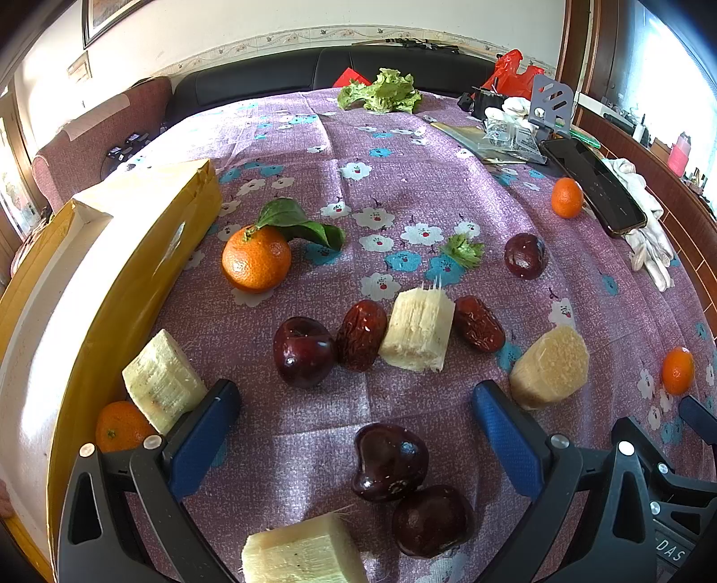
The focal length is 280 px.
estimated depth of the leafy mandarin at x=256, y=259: 125mm
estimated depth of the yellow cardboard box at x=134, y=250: 107mm
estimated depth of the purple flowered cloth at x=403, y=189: 199mm
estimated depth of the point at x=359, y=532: 76mm
